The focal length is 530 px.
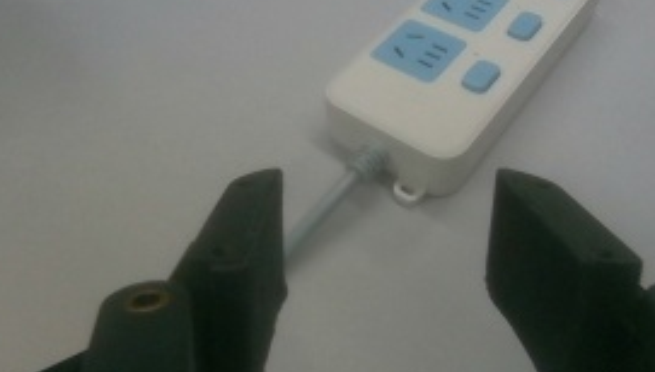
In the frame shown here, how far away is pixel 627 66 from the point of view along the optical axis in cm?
27.1

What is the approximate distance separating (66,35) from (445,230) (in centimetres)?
25.9

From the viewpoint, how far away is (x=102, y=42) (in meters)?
0.316

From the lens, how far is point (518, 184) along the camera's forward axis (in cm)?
9.1

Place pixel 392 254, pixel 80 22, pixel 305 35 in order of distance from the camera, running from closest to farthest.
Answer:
pixel 392 254 → pixel 305 35 → pixel 80 22

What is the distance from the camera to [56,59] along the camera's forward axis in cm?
31.1

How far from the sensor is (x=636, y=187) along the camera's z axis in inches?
8.98

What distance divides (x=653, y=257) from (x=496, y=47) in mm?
113

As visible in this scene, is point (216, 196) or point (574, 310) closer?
point (574, 310)

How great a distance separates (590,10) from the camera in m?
0.278

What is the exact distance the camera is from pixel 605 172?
0.767 feet

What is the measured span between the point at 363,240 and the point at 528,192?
0.138m

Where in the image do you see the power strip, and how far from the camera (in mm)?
[465, 56], 241 mm

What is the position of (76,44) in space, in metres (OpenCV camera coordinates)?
(-0.151, -0.085, 0.317)

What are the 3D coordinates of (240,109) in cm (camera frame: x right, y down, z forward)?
(-4.5, -4.0, 27.5)

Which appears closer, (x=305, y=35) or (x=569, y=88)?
(x=569, y=88)

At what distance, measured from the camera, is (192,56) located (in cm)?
30.2

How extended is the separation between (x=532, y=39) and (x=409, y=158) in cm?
8.9
